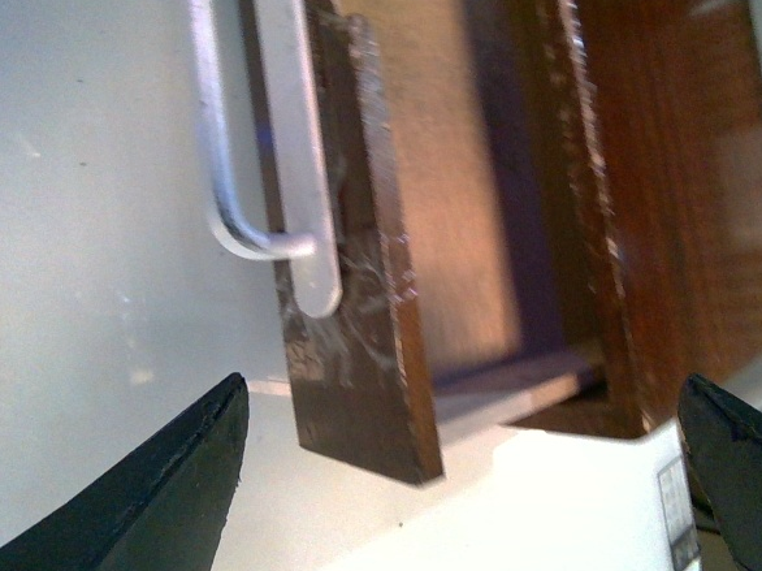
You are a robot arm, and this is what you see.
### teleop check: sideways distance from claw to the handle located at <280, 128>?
2.1 inches left

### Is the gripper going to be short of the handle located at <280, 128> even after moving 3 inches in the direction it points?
yes

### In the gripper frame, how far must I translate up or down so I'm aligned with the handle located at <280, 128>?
1.0 inches up

